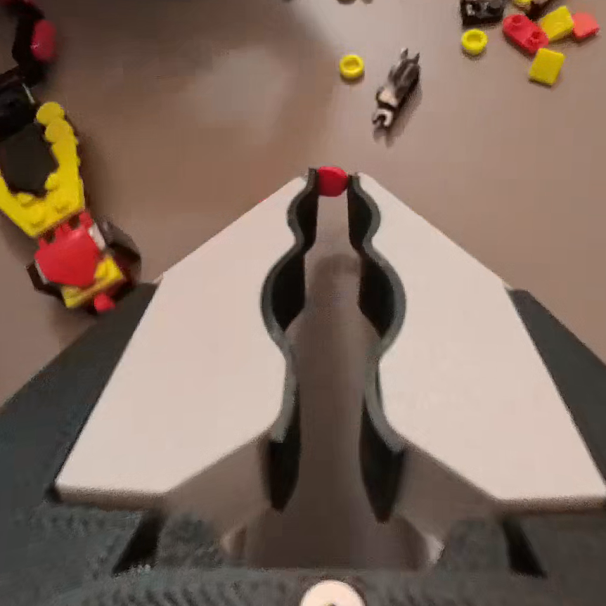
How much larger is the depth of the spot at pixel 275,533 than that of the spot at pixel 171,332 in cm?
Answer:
6.8 cm
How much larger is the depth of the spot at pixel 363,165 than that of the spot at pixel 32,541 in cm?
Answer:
10.6 cm
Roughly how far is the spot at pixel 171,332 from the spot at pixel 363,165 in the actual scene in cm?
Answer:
10.3 cm
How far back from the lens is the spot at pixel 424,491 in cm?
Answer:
7.3 cm
